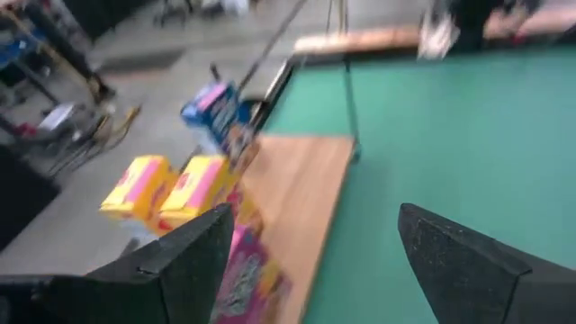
Relative to the yellow cereal box at [130, 206], the pink Raisin Bran cereal box at [255, 286] is on the right in the image.
Vertical direction in the photo, the pink Raisin Bran cereal box at [255, 286] to the yellow cereal box at [130, 206]: up.
